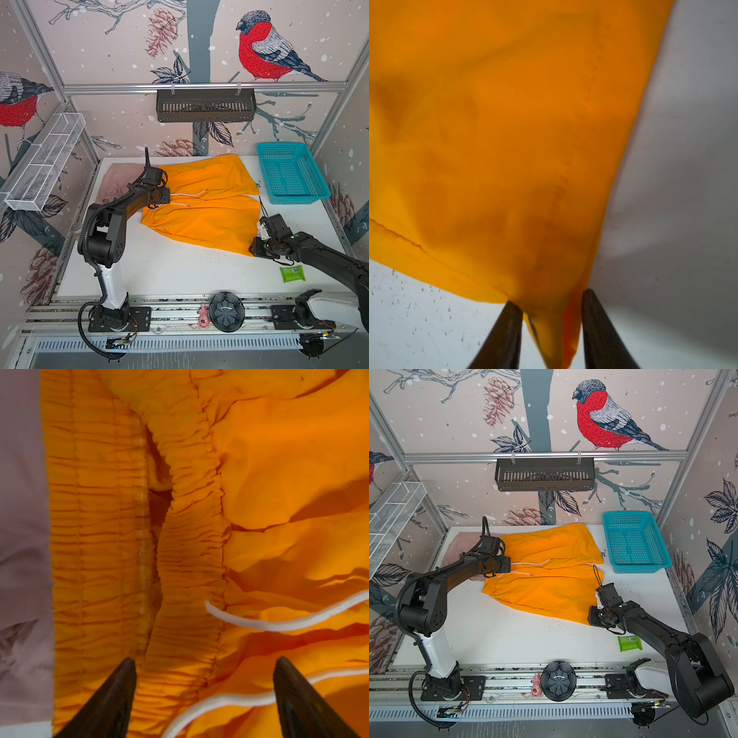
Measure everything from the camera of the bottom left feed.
How much does the wrist need to advance for the fingertips to be even with the gathered orange waistband seen at (101, 529) (inches)? Use a full sentence.

Along the gripper's pointing direction, the gathered orange waistband seen at (101, 529) lies ahead of the fingertips by 1.9 in.

Is the gathered orange waistband seen at (101, 529) on the gripper's line, within 1 in? (yes/no)

no

